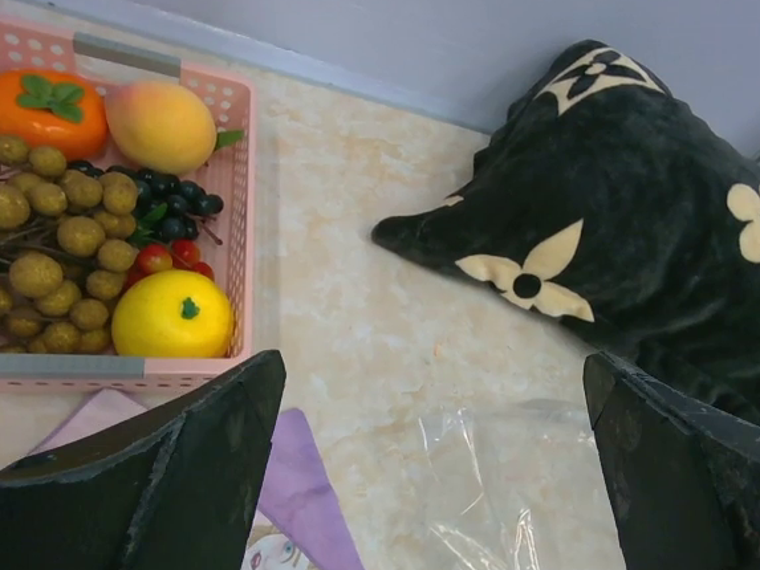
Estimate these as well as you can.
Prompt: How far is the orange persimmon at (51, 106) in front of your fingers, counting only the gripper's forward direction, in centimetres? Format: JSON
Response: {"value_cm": 29.5}

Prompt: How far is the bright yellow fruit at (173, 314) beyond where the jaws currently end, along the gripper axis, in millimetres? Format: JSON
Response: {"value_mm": 134}

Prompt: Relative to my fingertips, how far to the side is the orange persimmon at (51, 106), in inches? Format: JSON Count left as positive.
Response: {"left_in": 12.1}

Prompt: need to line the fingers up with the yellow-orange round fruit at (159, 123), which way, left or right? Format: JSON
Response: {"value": "left"}

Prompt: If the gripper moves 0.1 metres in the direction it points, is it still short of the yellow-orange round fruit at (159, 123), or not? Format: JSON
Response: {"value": true}

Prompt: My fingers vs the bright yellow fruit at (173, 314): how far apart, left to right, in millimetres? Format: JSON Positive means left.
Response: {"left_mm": 177}

